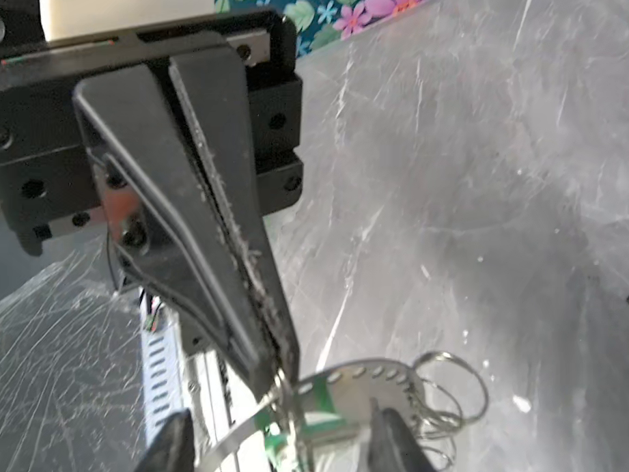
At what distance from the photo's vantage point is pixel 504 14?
605 mm

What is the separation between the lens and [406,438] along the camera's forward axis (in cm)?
8.1

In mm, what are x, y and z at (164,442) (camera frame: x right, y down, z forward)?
(-26, 33, 83)

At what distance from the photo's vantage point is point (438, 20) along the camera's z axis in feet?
2.068

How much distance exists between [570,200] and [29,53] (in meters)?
0.474

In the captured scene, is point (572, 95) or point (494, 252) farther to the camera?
point (572, 95)

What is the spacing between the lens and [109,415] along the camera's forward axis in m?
0.464

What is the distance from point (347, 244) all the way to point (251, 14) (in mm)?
367

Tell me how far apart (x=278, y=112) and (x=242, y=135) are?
50 millimetres

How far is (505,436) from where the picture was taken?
38.8cm

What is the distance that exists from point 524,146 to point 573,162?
0.154 feet

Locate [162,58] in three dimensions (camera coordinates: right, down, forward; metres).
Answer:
(-0.041, -0.045, 0.117)

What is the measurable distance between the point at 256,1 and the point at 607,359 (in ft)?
1.904

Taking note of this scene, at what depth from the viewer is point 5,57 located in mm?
112

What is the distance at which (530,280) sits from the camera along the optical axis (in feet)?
1.434

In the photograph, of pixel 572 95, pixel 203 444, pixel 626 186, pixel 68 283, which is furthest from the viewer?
pixel 68 283

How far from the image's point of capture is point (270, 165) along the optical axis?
168 mm

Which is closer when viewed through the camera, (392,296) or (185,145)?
(185,145)

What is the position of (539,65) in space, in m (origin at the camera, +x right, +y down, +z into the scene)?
(0.266, -0.192, 0.549)

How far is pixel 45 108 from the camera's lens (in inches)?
4.32

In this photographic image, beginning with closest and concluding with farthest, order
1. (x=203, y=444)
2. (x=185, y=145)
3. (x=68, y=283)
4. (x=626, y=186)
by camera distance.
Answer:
(x=203, y=444)
(x=185, y=145)
(x=626, y=186)
(x=68, y=283)

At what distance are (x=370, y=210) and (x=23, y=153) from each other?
0.420 meters

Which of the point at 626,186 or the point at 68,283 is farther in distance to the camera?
the point at 68,283
